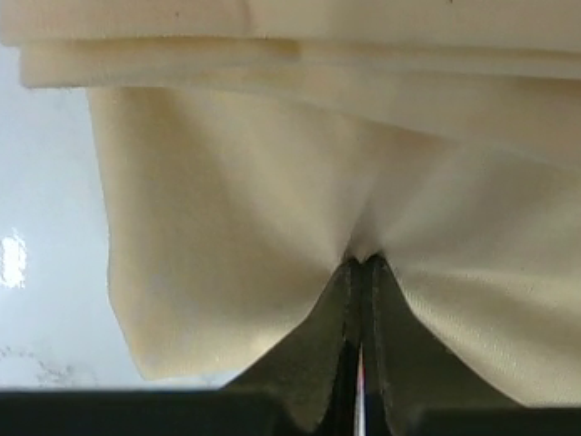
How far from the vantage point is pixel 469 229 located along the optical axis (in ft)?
0.424

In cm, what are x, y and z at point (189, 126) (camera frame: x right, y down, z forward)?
(-1.9, -1.8, 12.9)

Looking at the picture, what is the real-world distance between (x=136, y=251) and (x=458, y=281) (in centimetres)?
6.9

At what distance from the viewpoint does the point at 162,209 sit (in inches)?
5.39

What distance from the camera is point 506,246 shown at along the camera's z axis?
13.0 cm

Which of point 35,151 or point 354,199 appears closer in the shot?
point 354,199

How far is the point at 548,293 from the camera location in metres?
0.135

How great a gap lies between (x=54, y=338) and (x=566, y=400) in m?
0.141

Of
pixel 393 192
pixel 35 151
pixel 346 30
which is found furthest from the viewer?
pixel 35 151

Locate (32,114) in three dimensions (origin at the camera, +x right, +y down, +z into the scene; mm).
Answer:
(-54, -22, 145)

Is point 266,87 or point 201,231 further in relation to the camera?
point 201,231

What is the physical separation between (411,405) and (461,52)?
5.8cm

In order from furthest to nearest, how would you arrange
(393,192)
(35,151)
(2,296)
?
(2,296)
(35,151)
(393,192)

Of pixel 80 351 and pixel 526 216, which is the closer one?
pixel 526 216

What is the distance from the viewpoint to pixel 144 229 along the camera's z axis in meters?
0.139

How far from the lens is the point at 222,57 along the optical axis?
11.0 cm

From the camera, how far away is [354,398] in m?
0.083

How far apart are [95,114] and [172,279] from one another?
0.039 m

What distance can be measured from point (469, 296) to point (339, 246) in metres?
0.031

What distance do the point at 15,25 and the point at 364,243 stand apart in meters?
0.075

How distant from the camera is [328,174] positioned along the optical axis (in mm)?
128

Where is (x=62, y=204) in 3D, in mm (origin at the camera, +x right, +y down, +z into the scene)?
(-53, -3, 161)

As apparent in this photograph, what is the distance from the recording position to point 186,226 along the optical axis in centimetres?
13.9
